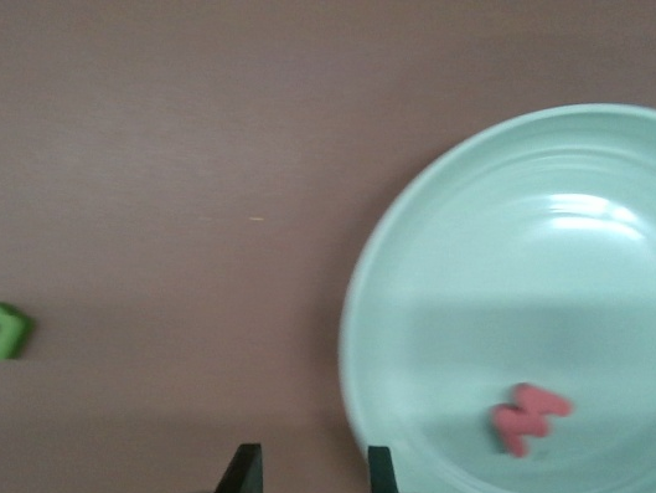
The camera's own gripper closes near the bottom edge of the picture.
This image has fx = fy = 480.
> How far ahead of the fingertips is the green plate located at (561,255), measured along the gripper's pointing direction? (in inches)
Approximately 2.3 inches
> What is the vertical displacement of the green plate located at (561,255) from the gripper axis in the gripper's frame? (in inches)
Up: 2.9 inches
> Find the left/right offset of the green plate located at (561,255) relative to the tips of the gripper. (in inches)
Right: 4.2 inches
